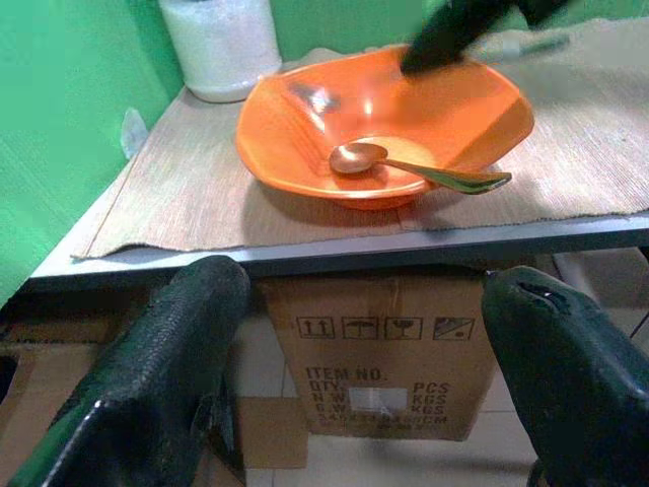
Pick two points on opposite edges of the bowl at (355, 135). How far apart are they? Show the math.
Real size ~ 18.3 cm
Edge pixels: (243, 160), (524, 98)
Size in pixels = sqrt((524 - 243)**2 + (160 - 98)**2) = 288 px
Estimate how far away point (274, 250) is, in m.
0.268
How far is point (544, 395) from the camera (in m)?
0.074
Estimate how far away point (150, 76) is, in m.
0.384
